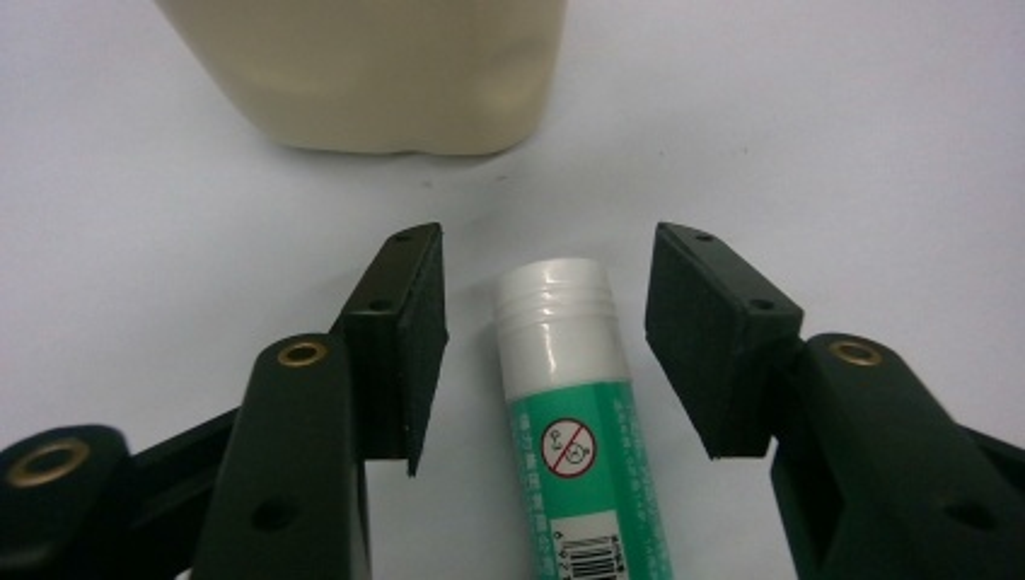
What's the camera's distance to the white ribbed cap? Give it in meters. 0.100 meters.
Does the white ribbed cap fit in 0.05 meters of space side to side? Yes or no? Yes.
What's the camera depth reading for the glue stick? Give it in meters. 0.091 meters.
